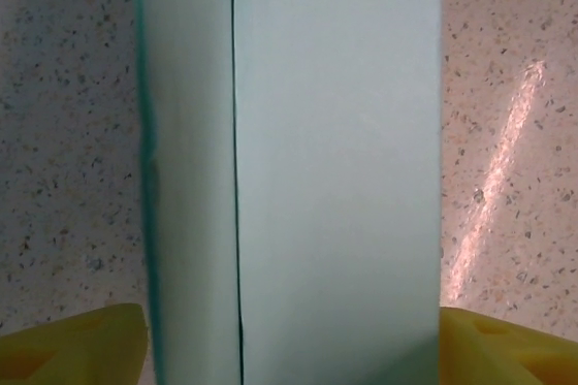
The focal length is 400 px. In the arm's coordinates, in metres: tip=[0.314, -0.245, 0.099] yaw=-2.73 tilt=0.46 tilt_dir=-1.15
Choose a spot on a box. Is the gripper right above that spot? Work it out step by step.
Box: pixel (332, 138)
Going straight down, the gripper lands at: (286, 326)
Gap right in the picture ≈ 0.009 m
Gap up in the picture ≈ 0.041 m
Picture right, in the arm's axes = (cos(yaw), sin(yaw)) = (cos(-2.73), sin(-2.73)) = (-0.916, -0.400)
Picture up, in the arm's axes = (-sin(yaw), cos(yaw)) = (0.400, -0.916)
Move = gap right · picture right + gap up · picture up = 0.009 · (-0.916, -0.400) + 0.041 · (0.400, -0.916) = (0.008, -0.041) m
Target = tip + move = (0.314, -0.245) + (0.008, -0.041) = (0.322, -0.286) m
Distance to move = √(0.008² + (-0.041)²) = 0.042 m
Lined up (within 0.02 m)? 0.042 ≥ 0.02, so no
